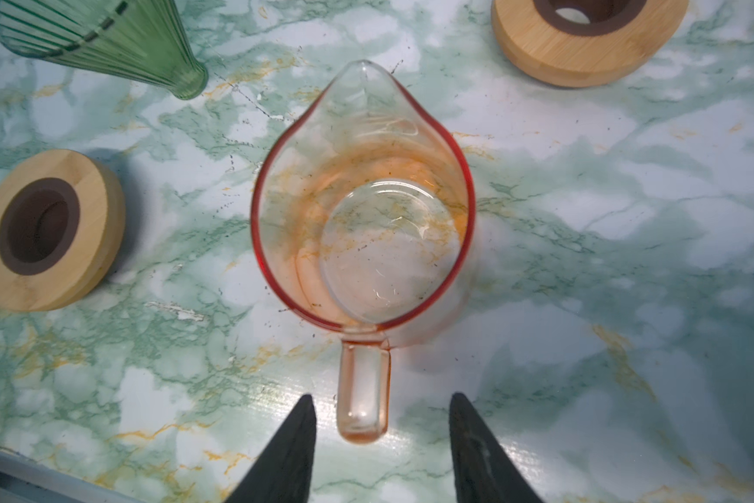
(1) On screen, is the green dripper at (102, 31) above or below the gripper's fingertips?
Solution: Above.
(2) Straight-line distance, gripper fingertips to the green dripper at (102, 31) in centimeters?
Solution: 19.6 cm.
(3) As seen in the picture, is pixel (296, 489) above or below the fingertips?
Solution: Below.
